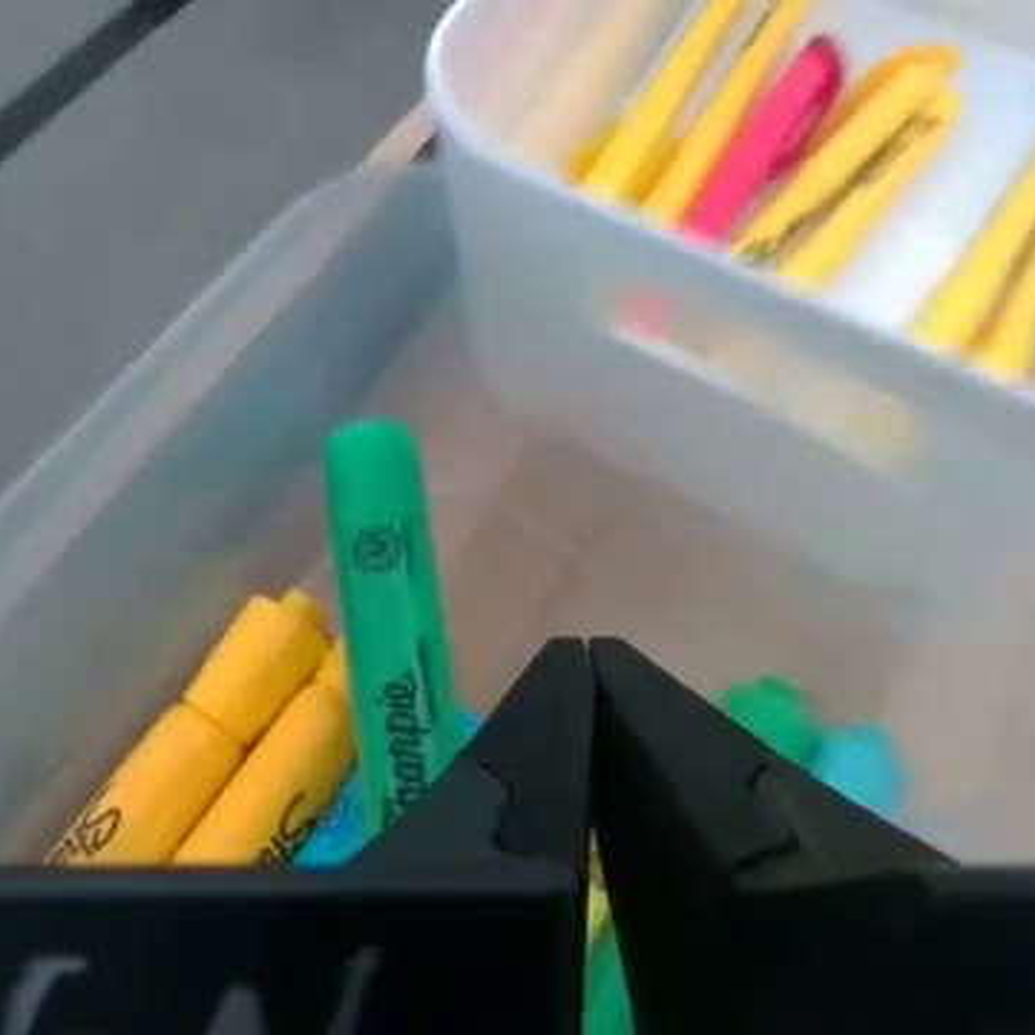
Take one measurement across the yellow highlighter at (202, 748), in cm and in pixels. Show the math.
True span ≈ 1.5 cm
Edges: (163, 717), (231, 771)
Apparent span = √((231 − 163)² + (771 − 717)²) = 87 px
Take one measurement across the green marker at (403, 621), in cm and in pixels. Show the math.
True span ≈ 1.6 cm
Edges: (345, 629), (442, 617)
Apparent span = √((442 − 345)² + (629 − 617)²) = 98 px
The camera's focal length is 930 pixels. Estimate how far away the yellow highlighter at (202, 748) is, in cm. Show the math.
Depth = focal length × true span / apparent span = 930 × 1.5 / 87 = 16.0 cm
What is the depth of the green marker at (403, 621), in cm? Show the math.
Depth = focal length × true span / apparent span = 930 × 1.6 / 98 = 15.2 cm
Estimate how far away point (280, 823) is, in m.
0.15
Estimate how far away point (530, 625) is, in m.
0.19
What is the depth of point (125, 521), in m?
0.18
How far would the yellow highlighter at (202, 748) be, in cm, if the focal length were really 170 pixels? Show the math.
Depth = focal length × true span / apparent span = 170 × 1.5 / 87 = 2.9 cm
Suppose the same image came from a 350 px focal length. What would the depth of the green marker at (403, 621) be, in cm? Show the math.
Depth = focal length × true span / apparent span = 350 × 1.6 / 98 = 5.7 cm
